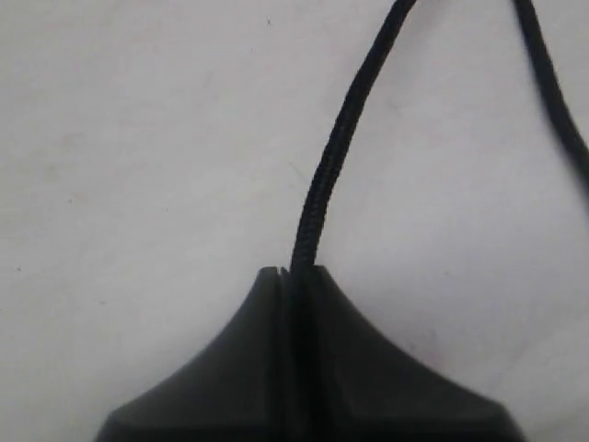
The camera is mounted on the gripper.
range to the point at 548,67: 197 mm
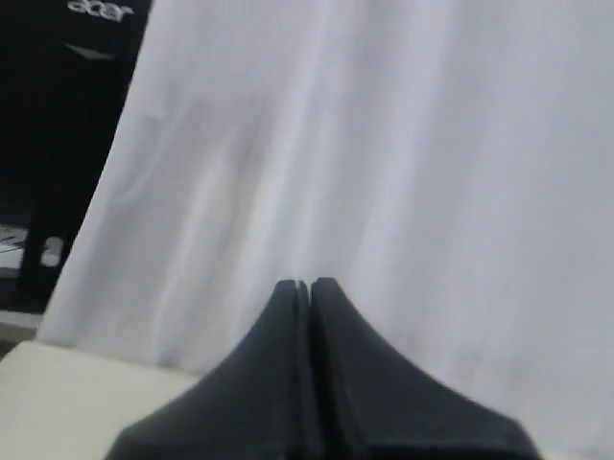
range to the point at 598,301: 762 mm
